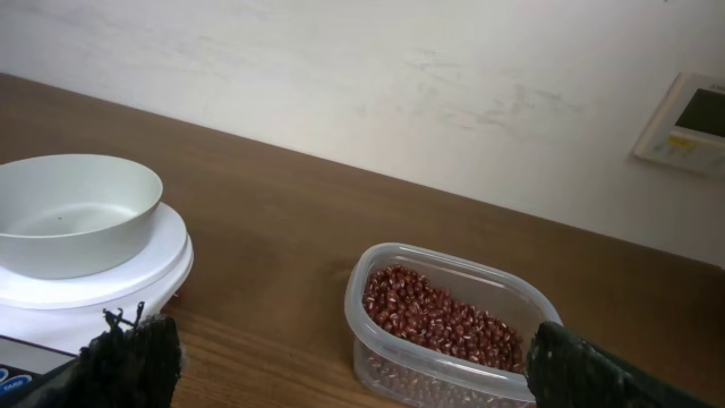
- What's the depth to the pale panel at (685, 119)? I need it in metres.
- 0.537 metres.
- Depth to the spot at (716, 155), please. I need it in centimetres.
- 55.3 centimetres.
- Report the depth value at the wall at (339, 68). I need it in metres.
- 0.578 metres.
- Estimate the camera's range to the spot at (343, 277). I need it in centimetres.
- 37.8 centimetres.
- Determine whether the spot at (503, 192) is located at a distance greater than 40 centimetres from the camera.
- Yes.
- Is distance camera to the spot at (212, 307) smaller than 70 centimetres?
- Yes.
